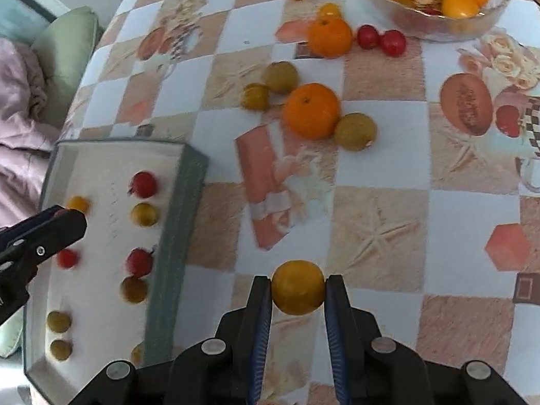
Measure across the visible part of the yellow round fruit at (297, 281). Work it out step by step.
True size: about 2.2 cm
Edges: (297, 260), (297, 315)
Size in the image = 315 - 260 = 55 px
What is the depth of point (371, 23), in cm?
23.3
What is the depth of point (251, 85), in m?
0.230
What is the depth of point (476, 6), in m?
0.176
